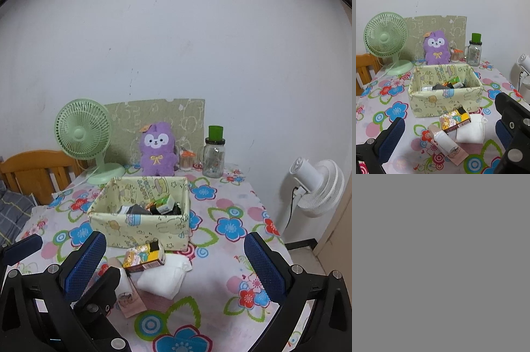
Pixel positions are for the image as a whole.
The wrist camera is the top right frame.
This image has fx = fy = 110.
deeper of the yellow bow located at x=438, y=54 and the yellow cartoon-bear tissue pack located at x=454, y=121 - the yellow bow
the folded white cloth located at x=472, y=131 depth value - 25.4 centimeters
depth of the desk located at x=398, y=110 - 33.3 centimeters
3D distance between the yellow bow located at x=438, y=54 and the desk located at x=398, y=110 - 35.0 centimeters
